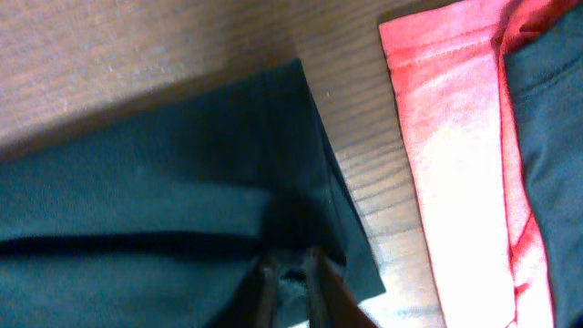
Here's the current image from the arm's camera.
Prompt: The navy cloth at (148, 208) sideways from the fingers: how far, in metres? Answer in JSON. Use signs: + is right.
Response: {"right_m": -0.064}

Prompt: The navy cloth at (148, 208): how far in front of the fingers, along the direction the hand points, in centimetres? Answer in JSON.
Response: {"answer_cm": 4.1}

